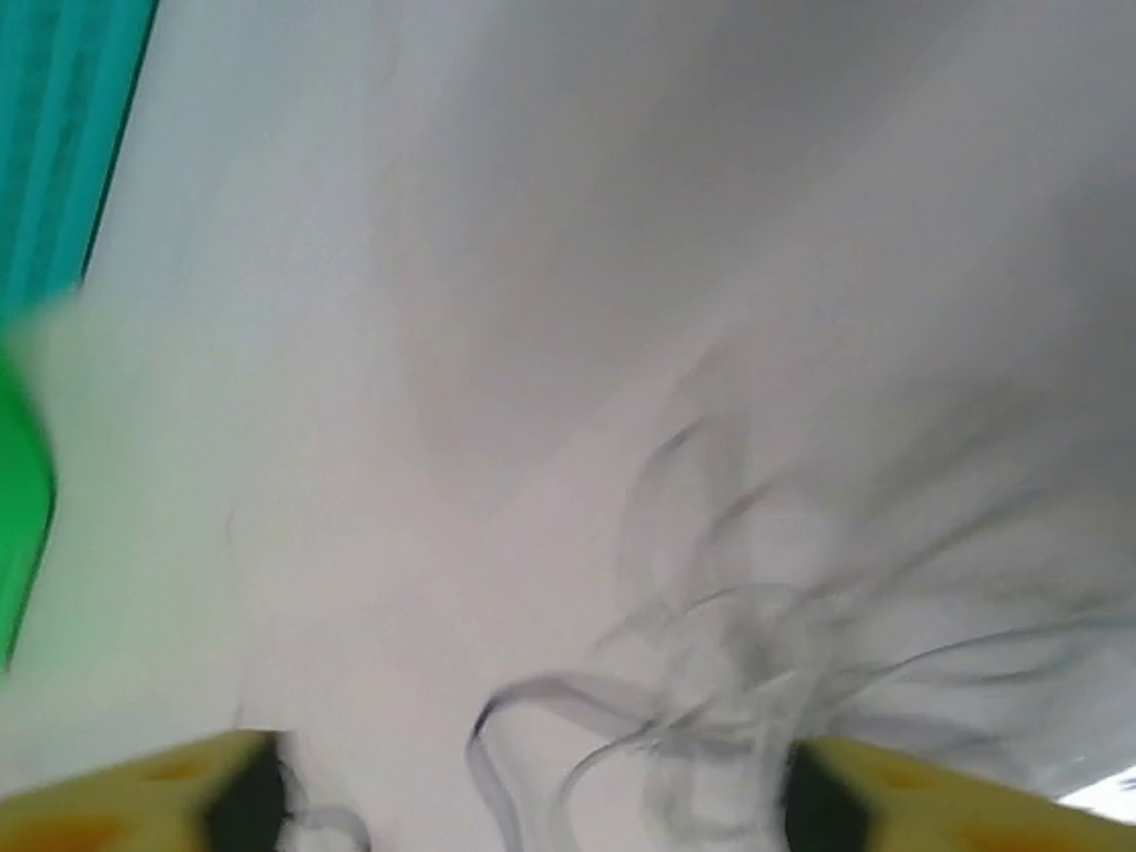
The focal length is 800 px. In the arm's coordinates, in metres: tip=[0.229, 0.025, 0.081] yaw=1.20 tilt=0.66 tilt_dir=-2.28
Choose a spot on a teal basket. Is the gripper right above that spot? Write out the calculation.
Teal basket: at (5, 92)
Where the gripper would land: (759, 588)
Error right in the image ≈ -0.185 m
Error up in the image ≈ 0.100 m
Image right, in the arm's axes = (cos(yaw), sin(yaw)) = (cos(1.20), sin(1.20)) = (0.362, 0.932)
Image up, in the arm's axes = (-sin(yaw), cos(yaw)) = (-0.932, 0.362)
Move = error right × image right + error up × image up = -0.185 × (0.362, 0.932) + 0.100 × (-0.932, 0.362) = (-0.160, -0.136) m
Target = tip + move = (0.229, 0.025) + (-0.160, -0.136) = (0.069, -0.111) m
Length of the move = √((-0.160)² + (-0.136)²) = 0.210 m
Lined up (within 0.02 m)? 0.210 ≥ 0.02, so no
